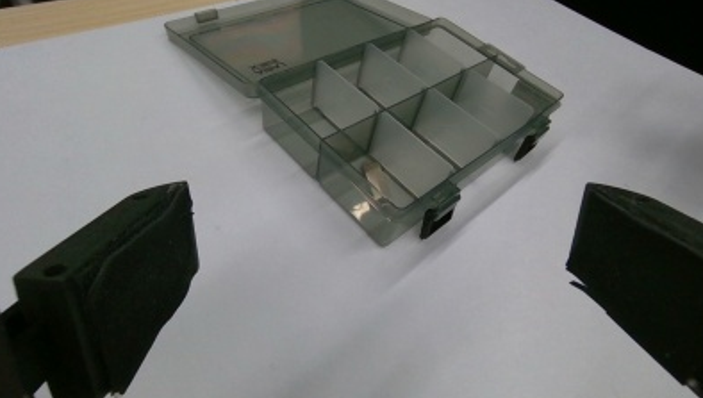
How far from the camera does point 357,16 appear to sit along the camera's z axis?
0.40m

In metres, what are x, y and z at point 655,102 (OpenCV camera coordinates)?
(0.327, -0.104, 0.405)

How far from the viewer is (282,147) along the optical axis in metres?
0.27

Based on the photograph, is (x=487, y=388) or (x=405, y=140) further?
(x=405, y=140)

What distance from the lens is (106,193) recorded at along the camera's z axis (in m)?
0.22

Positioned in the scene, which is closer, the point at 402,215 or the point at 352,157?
the point at 402,215

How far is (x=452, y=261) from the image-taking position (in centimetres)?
23.5

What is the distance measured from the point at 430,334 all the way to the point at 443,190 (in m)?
0.08

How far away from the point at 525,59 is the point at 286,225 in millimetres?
337

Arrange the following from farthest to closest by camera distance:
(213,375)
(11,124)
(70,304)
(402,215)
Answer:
1. (11,124)
2. (402,215)
3. (213,375)
4. (70,304)

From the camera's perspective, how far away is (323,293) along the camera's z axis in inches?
8.18

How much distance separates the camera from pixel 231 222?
227mm

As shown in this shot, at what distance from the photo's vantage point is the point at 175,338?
181 mm

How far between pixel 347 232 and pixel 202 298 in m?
0.09

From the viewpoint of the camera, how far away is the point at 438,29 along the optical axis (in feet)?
1.14

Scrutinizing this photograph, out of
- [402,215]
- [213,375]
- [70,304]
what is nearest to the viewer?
[70,304]

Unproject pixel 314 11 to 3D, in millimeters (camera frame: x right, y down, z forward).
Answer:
(-36, -187, 385)

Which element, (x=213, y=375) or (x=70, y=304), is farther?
(x=213, y=375)

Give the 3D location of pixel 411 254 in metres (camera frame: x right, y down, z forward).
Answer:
(0.036, 0.033, 0.233)

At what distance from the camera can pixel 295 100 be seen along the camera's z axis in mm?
292

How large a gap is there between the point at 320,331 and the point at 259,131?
15.0 centimetres

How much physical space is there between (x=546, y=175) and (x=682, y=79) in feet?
1.04

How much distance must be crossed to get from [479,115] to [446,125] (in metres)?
0.05
